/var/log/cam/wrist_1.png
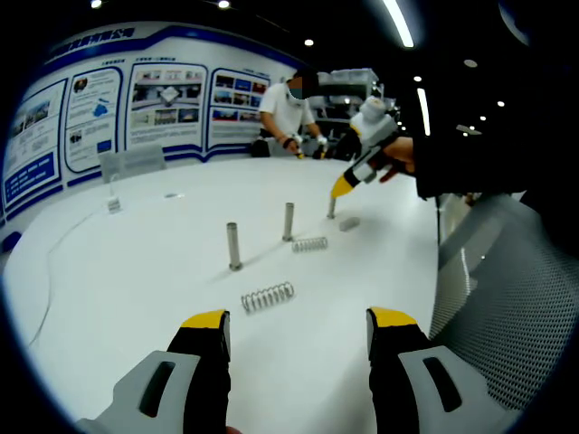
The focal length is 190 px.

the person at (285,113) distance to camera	131.0 cm.
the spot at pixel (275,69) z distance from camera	220.3 cm.
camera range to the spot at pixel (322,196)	53.7 cm.
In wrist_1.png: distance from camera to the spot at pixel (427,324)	14.9 cm.
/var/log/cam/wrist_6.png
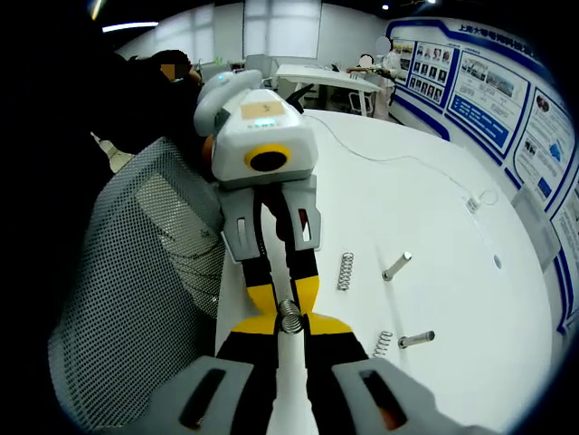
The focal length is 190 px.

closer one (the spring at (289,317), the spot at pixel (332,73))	The spring at (289,317).
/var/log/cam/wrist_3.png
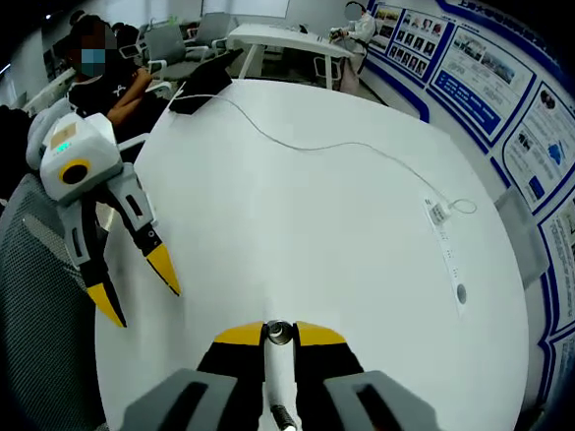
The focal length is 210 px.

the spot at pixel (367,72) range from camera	288.7 cm.
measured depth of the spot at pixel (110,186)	13.4 cm.
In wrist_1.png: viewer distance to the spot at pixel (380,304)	18.1 cm.
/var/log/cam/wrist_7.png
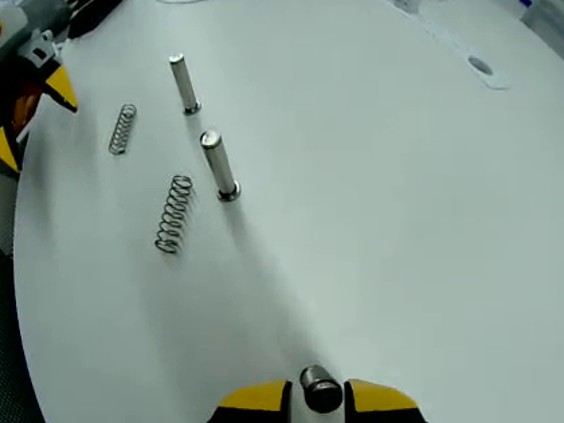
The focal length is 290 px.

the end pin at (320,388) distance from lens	10.3 cm.
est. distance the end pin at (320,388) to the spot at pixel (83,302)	17.2 cm.
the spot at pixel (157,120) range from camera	23.2 cm.
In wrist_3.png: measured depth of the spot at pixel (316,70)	182.0 cm.
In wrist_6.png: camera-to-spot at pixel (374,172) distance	39.5 cm.
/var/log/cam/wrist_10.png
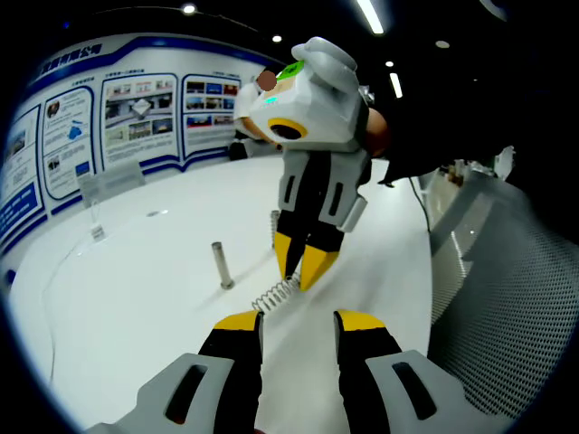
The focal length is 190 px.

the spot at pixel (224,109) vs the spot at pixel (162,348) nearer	The spot at pixel (162,348).
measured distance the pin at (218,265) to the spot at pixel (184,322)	7.4 cm.
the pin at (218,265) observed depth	19.1 cm.
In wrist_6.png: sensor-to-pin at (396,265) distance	21.1 cm.
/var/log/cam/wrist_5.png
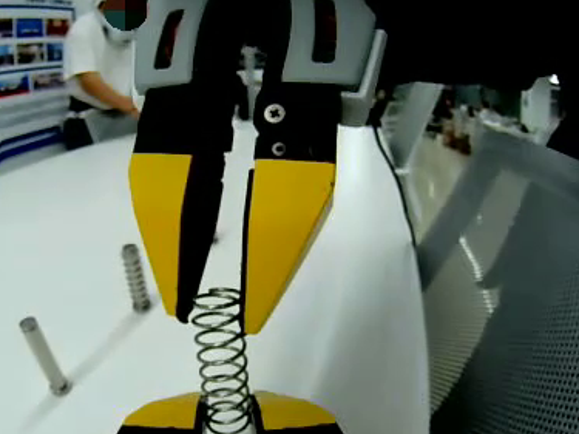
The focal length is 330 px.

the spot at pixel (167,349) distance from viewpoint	20.4 cm.
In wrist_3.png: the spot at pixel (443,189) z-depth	44.2 cm.
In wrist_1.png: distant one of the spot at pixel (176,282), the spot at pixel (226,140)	The spot at pixel (226,140).
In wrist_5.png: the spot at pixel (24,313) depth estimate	21.0 cm.
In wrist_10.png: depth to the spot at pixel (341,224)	14.3 cm.
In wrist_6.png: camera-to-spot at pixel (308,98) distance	308.1 cm.
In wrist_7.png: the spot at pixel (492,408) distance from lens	11.8 cm.
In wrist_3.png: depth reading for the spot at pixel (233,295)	21.6 cm.
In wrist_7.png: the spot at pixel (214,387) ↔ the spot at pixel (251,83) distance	24.5 cm.
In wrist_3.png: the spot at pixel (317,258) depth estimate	26.3 cm.
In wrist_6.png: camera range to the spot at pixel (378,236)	28.4 cm.
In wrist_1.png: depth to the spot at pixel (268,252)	25.9 cm.
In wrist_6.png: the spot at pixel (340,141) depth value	48.3 cm.
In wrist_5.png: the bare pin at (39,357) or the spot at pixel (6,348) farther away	The spot at pixel (6,348).
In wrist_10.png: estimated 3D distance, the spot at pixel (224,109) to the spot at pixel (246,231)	250.0 cm.
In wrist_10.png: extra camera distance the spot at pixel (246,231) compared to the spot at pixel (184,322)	17.9 cm.
